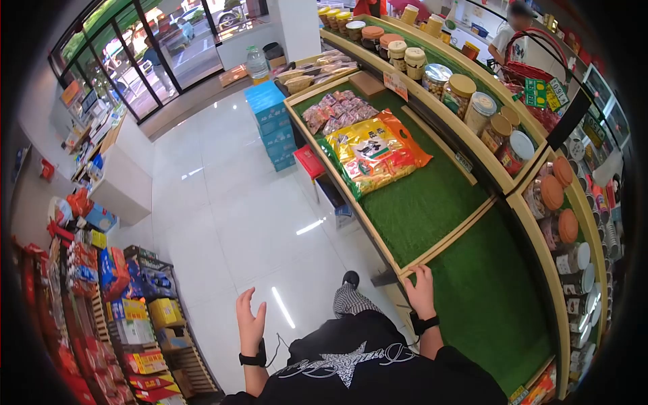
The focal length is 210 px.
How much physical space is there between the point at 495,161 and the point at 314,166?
1.005m

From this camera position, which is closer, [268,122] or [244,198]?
[268,122]

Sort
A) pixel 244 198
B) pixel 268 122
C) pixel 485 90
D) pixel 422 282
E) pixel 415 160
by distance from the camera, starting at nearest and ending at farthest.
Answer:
1. pixel 422 282
2. pixel 485 90
3. pixel 415 160
4. pixel 268 122
5. pixel 244 198

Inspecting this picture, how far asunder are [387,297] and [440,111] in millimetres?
1058

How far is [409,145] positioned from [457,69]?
45.6 centimetres

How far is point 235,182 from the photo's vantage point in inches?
68.84

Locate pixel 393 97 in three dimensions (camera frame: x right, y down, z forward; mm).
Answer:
(426, -598, 1077)

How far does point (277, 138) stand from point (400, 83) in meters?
1.009

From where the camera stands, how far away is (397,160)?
905 mm

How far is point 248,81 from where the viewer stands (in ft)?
9.141

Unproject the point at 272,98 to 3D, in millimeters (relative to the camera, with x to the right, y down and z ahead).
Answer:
(-322, -651, 1215)

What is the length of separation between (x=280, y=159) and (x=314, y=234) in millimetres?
663

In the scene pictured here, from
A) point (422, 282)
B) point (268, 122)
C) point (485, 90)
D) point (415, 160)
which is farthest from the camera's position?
point (268, 122)

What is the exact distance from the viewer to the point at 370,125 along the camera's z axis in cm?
100.6

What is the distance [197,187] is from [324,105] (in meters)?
1.421

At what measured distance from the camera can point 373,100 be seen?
1103 mm

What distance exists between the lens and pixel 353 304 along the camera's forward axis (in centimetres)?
72.1

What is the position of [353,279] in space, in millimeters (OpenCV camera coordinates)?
(212, 545, 1304)

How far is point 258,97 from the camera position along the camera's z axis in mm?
1258

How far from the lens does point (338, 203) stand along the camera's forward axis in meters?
1.189

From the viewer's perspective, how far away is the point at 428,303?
1.316ft

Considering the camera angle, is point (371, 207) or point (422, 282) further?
point (371, 207)

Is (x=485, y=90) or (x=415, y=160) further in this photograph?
(x=415, y=160)
